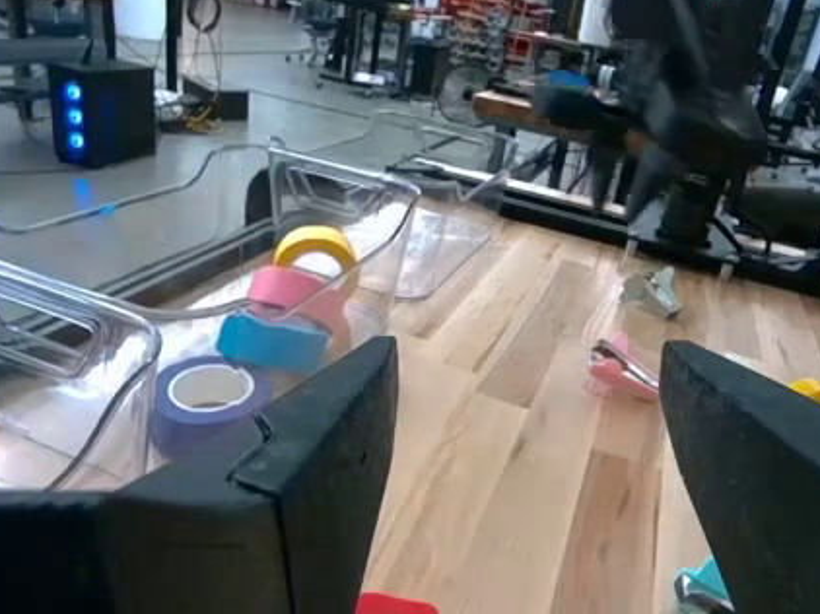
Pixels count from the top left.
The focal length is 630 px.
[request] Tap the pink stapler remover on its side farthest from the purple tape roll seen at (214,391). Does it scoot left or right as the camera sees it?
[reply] left
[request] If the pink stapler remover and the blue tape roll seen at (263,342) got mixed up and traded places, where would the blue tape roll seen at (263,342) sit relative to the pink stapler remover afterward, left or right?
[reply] right
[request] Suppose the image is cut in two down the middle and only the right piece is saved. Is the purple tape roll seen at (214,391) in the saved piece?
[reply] no
